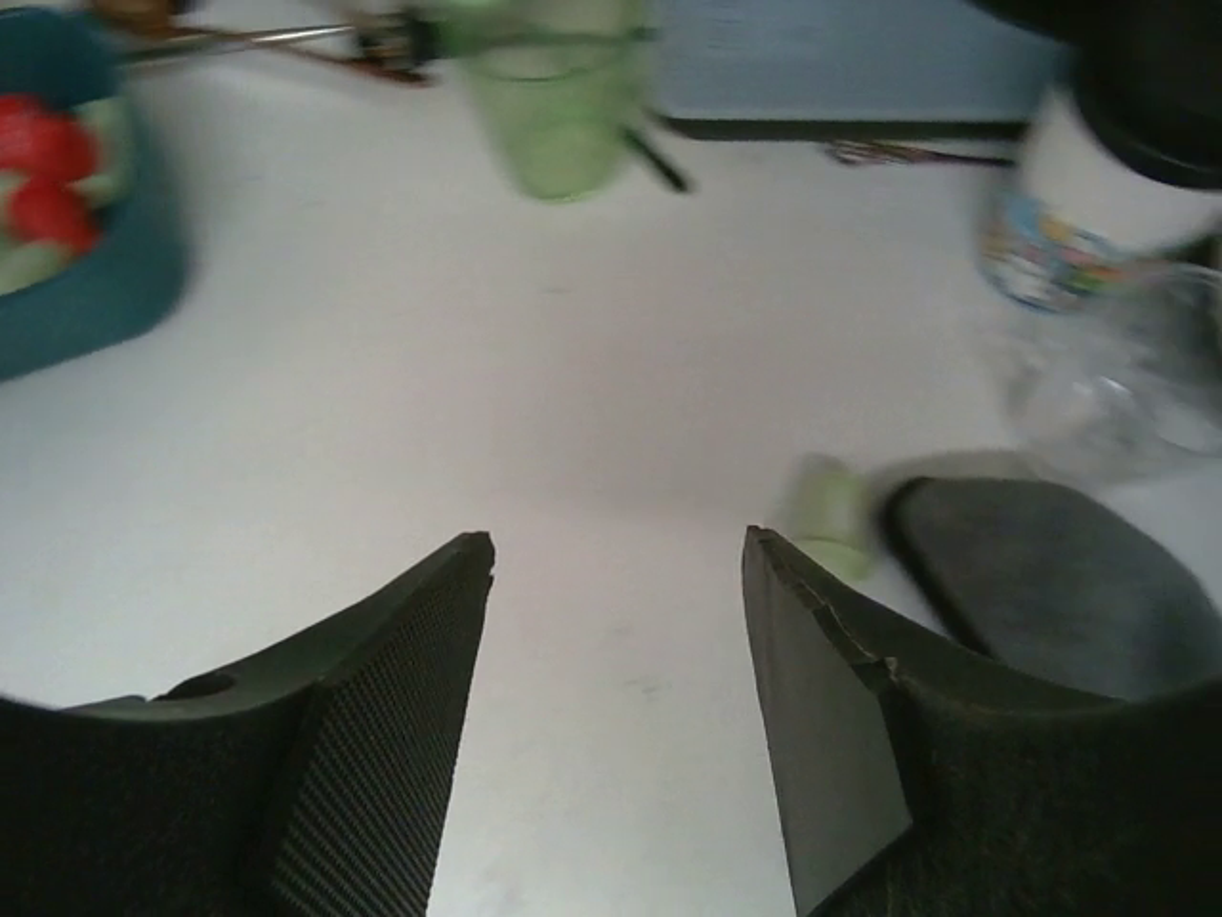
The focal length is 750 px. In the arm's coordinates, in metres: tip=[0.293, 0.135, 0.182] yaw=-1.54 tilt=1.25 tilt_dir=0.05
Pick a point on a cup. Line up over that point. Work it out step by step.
Cup: pixel (558, 128)
Spot straight below the gripper: (634, 658)
Gap right in the picture ≈ -0.027 m
Gap up in the picture ≈ 0.211 m
Picture right, in the arm's axes = (cos(yaw), sin(yaw)) = (cos(-1.54), sin(-1.54)) = (0.031, -1.000)
Picture up, in the arm's axes = (-sin(yaw), cos(yaw)) = (1.000, 0.031)
Move = gap right × picture right + gap up × picture up = -0.027 × (0.031, -1.000) + 0.211 × (1.000, 0.031) = (0.210, 0.034) m
New position = tip + move = (0.293, 0.135) + (0.210, 0.034) = (0.503, 0.169) m
Distance to move = √(0.210² + 0.034²) = 0.213 m
Lined up to begin with (within 0.02 m)? 0.213 ≥ 0.02, so no
